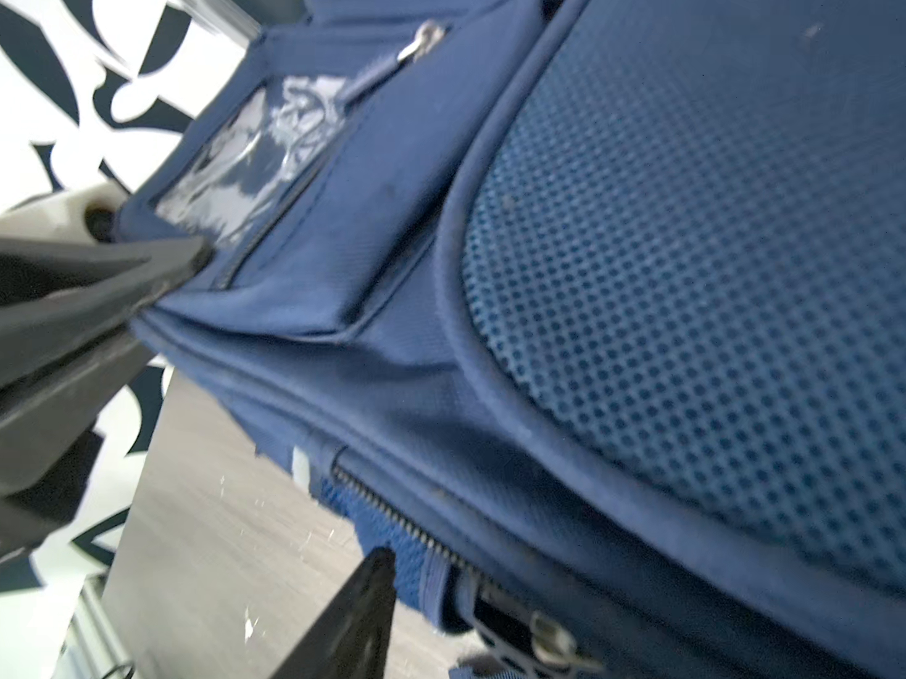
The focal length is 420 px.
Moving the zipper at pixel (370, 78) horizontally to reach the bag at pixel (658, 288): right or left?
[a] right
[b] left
a
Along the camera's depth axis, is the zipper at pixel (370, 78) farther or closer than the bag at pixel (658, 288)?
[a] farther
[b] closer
a
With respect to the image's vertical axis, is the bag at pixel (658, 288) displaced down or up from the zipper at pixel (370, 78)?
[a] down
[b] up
a
